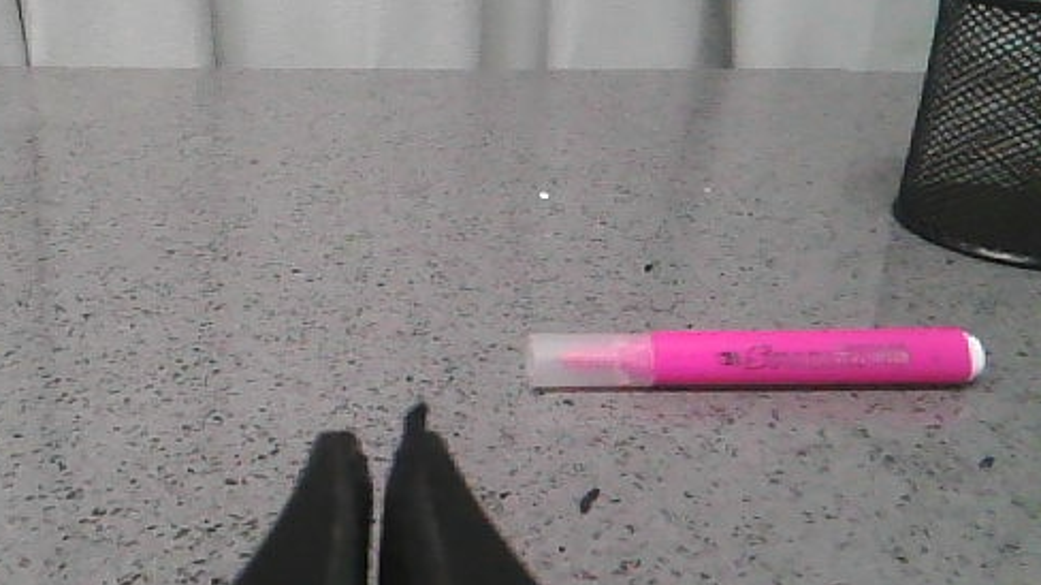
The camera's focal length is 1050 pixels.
What is the real-world size of the pen at 756,357 at its longest? Tell me briefly. Around 13 cm long.
Is the pen at 756,357 small enough across to fit a 3 cm opening? (yes/no) Yes
